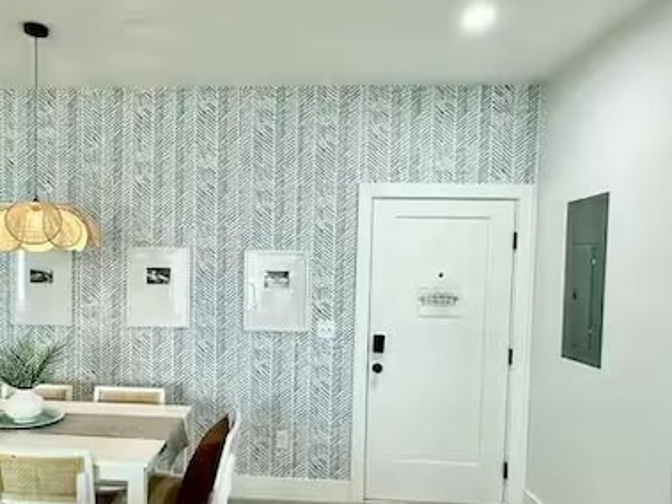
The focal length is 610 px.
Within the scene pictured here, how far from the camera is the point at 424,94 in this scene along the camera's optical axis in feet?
13.0

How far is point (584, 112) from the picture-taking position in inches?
135

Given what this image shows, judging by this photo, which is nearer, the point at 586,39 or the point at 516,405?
the point at 586,39

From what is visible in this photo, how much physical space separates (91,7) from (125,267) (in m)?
1.67

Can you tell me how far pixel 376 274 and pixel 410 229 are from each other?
35 centimetres

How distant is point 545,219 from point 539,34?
1126mm

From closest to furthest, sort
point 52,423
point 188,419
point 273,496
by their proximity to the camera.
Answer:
point 52,423, point 188,419, point 273,496

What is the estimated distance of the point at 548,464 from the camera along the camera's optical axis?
3594mm

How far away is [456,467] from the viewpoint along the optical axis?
3.95m

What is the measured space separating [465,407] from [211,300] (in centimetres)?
176

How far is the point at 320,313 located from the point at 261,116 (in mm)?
1304

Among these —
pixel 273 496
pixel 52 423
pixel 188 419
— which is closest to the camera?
pixel 52 423

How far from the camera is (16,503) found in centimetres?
213

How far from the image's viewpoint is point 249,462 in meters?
3.85

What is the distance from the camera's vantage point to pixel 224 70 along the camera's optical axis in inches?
139

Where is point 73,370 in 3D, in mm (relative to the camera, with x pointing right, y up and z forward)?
(-1731, -777, 3773)

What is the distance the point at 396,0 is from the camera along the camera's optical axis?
8.86 ft

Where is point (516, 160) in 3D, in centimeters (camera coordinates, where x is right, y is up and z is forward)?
(110, 55, 400)

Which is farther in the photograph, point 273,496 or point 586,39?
point 273,496

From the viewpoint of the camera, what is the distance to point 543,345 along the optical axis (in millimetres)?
3759

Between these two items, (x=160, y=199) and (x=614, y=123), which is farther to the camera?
(x=160, y=199)

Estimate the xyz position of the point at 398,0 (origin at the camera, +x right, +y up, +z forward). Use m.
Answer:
(0.25, 1.05, 2.70)

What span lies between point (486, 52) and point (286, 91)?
1.21m
